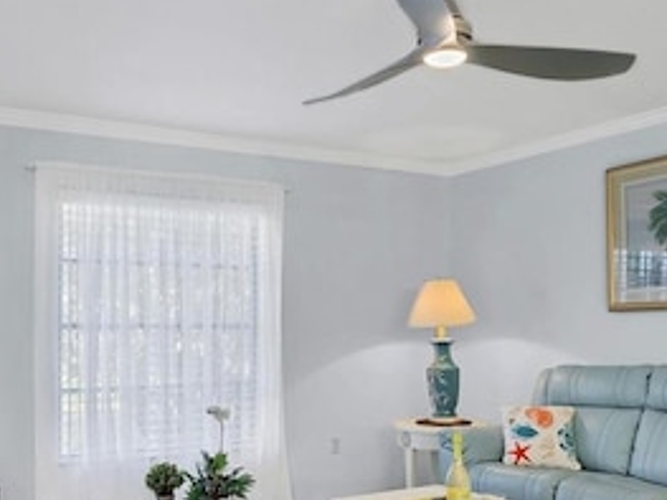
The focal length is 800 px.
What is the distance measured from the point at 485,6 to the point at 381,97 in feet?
3.96

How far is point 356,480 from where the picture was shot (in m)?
5.52

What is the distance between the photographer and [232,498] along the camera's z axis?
435 centimetres

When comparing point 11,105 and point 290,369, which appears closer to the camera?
point 11,105

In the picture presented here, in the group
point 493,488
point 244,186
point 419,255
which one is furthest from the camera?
point 419,255

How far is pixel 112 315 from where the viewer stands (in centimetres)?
450

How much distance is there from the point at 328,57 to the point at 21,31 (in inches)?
51.7

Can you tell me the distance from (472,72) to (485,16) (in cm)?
74

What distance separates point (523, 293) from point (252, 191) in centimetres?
196

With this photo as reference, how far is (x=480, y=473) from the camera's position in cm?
428

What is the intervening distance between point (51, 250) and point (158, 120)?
0.97 metres

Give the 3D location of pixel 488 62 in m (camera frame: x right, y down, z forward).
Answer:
(0.50, -0.62, 2.76)

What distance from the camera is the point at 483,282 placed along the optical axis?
5819mm

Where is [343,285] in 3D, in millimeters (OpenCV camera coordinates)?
(53, 258, 5580)

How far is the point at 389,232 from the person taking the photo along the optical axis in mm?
5837

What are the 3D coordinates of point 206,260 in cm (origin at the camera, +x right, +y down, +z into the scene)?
(-79, 7, 487)

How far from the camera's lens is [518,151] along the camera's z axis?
221 inches

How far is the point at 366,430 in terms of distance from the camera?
559cm

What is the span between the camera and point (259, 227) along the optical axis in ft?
16.8

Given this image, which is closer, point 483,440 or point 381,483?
point 483,440

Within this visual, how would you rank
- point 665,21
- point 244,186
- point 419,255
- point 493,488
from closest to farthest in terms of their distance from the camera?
point 665,21 → point 493,488 → point 244,186 → point 419,255

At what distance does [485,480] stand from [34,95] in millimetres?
3096

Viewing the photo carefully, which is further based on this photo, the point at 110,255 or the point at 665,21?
the point at 110,255
